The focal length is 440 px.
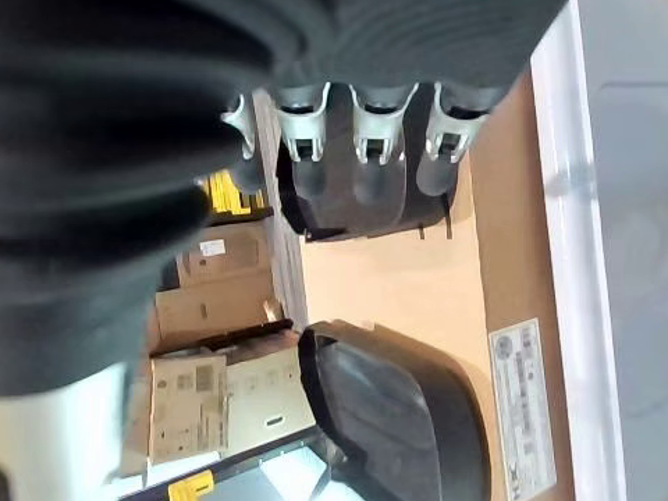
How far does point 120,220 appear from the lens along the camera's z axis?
5.9 centimetres

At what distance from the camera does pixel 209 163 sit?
0.215 ft

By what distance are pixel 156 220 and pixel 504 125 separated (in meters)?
0.296

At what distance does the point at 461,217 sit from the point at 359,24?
0.273 m

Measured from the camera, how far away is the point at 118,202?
5.8 cm

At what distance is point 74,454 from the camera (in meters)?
0.069

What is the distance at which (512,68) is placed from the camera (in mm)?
106

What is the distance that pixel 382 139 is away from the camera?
6.34 inches

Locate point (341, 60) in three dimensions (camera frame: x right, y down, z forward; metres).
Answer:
(0.001, -0.040, 0.091)

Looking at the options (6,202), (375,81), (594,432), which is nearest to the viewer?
(6,202)

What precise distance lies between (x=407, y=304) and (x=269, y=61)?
0.371 m

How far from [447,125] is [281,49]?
0.093 m

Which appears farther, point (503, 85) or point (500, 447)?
point (500, 447)

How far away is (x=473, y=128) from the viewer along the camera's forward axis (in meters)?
0.150

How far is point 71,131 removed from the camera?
0.163 feet

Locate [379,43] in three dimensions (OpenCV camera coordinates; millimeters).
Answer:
(9, -40, 85)

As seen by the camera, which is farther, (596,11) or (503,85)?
(596,11)

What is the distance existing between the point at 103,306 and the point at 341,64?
0.067 m

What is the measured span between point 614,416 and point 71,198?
0.388 m

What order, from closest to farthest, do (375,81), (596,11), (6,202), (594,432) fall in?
(6,202) < (375,81) < (596,11) < (594,432)

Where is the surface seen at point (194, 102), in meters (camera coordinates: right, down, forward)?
(-0.020, -0.021, 0.061)

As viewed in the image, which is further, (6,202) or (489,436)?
(489,436)

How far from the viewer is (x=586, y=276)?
0.306 meters
